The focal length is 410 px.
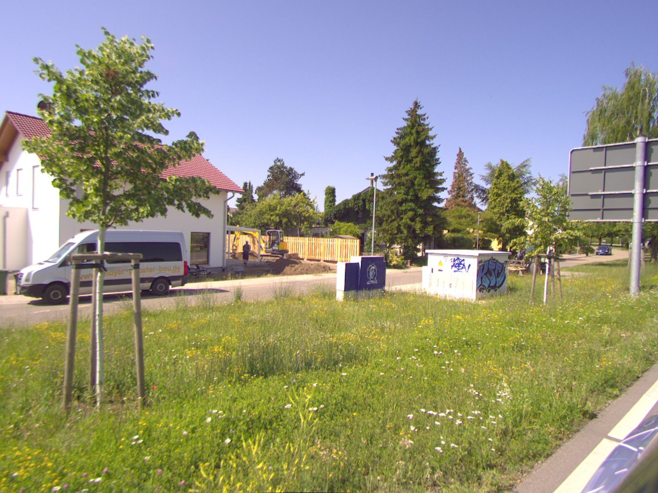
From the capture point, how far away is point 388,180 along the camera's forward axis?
3497 centimetres

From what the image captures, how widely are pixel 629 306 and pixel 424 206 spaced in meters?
25.8

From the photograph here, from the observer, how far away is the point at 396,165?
35.5m

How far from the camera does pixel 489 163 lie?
5392cm

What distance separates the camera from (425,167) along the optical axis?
34280 mm

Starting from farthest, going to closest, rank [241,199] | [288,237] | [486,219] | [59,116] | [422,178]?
[241,199]
[486,219]
[288,237]
[422,178]
[59,116]

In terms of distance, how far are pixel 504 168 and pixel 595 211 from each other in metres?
38.0

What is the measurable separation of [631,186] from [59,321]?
17.0 meters

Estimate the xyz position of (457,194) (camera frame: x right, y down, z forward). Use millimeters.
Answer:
(15812, -6256, 51450)

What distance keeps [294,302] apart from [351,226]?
26704 millimetres

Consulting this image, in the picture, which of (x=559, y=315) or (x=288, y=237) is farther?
(x=288, y=237)

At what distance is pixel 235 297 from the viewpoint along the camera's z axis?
1309 cm

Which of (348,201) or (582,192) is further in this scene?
(348,201)

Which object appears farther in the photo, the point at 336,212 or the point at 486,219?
the point at 486,219

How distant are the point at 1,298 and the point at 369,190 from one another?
3208cm

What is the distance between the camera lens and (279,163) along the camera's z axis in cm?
6457

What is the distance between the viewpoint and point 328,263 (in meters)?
33.2

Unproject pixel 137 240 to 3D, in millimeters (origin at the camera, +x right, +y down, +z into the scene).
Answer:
(-7459, -223, 15492)

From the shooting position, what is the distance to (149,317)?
1054cm

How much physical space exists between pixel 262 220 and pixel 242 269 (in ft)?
43.8

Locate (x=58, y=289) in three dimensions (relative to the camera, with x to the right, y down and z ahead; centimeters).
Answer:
(-922, 140, 1341)

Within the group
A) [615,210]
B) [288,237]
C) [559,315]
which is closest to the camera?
[559,315]

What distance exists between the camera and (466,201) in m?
49.9
